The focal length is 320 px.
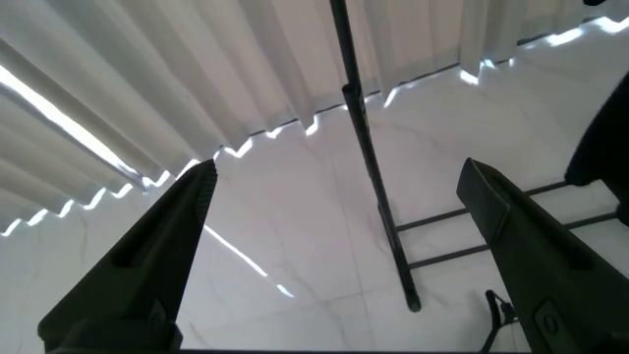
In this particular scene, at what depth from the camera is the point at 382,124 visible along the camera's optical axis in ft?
4.763

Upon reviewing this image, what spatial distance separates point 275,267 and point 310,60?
85.4cm

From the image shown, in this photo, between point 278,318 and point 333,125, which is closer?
point 278,318

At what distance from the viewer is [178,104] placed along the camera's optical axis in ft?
4.529

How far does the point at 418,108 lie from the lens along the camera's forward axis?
4.733ft

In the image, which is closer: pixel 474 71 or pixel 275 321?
pixel 275 321

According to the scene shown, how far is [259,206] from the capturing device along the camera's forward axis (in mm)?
1403

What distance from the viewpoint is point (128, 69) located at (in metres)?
1.176

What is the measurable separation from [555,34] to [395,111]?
2.543 ft

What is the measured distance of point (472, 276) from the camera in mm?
1000

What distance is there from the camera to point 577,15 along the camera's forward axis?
4.431 feet

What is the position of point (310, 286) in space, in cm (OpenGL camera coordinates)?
(-0.2, -38.5, -113.6)

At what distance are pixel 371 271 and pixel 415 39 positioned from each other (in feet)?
3.286

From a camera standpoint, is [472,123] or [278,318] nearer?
[278,318]

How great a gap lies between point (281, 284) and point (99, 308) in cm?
110.3

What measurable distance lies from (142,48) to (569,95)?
1633 mm

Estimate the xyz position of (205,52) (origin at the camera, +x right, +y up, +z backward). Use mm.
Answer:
(-400, 480, -1224)

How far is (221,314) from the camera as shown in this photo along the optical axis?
1.175 meters

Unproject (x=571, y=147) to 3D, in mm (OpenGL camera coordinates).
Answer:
(921, 106, -1119)

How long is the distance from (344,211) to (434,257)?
0.369 metres

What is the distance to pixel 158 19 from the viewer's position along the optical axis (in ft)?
3.533
